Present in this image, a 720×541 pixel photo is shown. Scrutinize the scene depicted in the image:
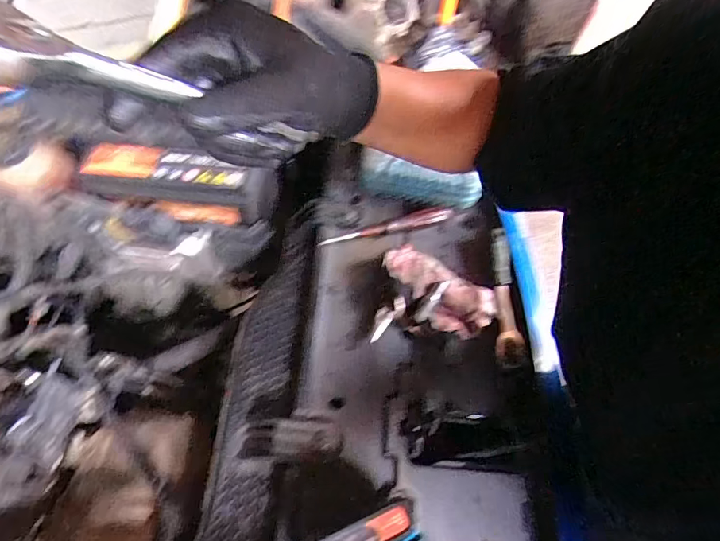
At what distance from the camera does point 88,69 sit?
0.20 m

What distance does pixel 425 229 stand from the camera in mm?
664

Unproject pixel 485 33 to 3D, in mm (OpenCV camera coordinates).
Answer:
(573, -1082, 2102)

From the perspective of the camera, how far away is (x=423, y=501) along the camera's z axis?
1.601 feet

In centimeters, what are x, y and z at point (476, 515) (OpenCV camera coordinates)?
(12.3, 25.9, 48.6)

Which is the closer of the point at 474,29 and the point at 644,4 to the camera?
the point at 644,4

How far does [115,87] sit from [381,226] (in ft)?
1.49

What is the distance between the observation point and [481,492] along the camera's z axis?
49.9cm

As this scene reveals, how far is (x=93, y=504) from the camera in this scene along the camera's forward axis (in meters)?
0.56

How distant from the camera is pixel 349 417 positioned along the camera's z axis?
515 millimetres

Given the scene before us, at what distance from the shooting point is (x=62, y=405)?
601mm

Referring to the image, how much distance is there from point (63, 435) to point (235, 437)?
10.08 inches

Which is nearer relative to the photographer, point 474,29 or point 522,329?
point 522,329

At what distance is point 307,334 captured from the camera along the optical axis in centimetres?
57.8

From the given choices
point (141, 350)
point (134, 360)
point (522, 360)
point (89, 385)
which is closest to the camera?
point (522, 360)

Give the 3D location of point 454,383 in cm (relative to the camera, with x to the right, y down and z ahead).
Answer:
(11.4, 13.5, 55.3)

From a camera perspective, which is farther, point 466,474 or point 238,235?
point 238,235

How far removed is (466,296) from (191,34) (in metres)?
0.45

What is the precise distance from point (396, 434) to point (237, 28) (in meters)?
0.43

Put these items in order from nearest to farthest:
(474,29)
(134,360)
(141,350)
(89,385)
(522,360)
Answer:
1. (522,360)
2. (89,385)
3. (134,360)
4. (141,350)
5. (474,29)

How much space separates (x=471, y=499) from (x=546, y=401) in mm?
143

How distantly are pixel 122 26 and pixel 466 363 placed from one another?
0.64m

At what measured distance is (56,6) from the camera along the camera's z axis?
71.8cm
